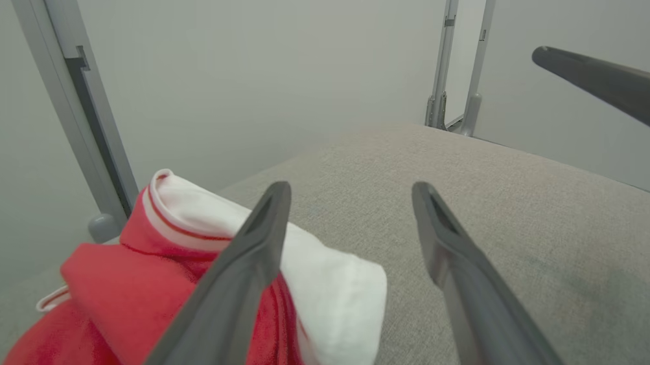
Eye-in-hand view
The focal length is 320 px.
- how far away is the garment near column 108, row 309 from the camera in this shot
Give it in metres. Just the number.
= 0.132
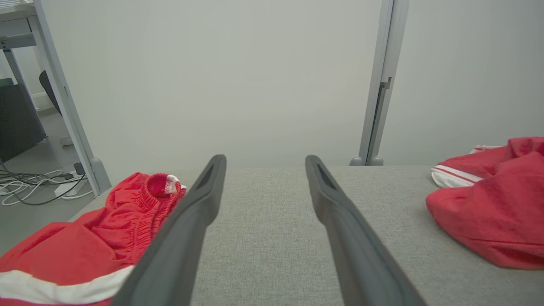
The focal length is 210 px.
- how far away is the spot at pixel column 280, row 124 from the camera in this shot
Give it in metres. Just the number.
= 0.682
